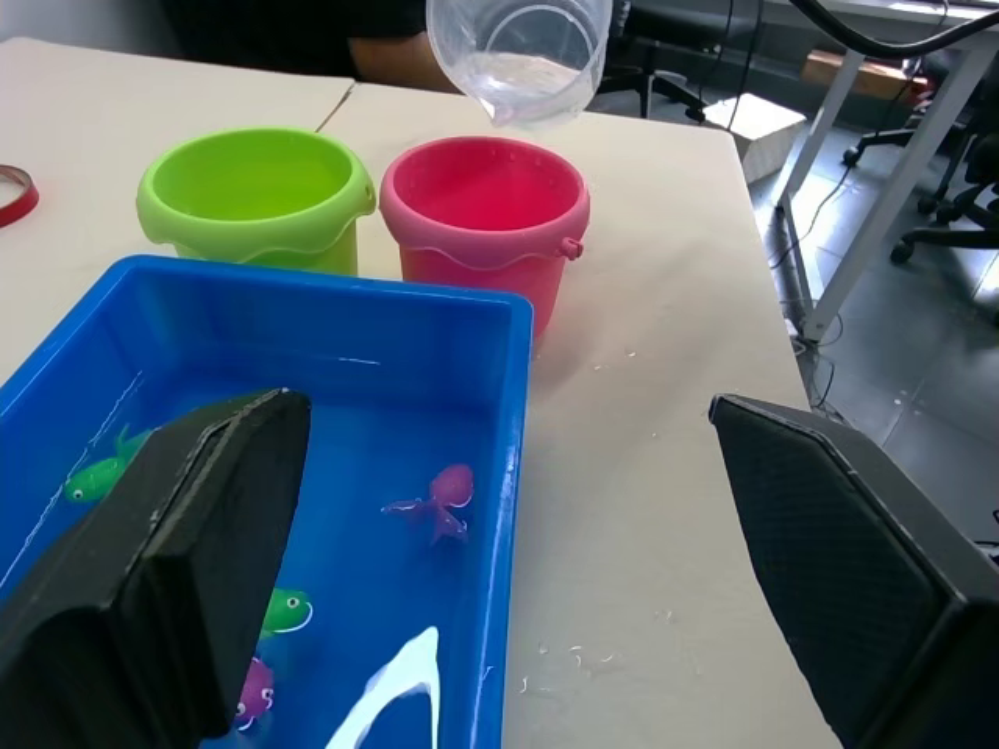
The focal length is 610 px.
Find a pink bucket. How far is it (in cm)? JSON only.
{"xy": [484, 211], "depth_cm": 37.9}
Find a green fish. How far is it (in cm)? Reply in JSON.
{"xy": [91, 482], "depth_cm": 24.9}
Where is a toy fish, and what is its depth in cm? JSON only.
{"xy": [453, 487], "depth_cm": 27.3}
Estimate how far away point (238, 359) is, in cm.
31.6
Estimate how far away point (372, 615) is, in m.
0.236
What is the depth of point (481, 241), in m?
0.301
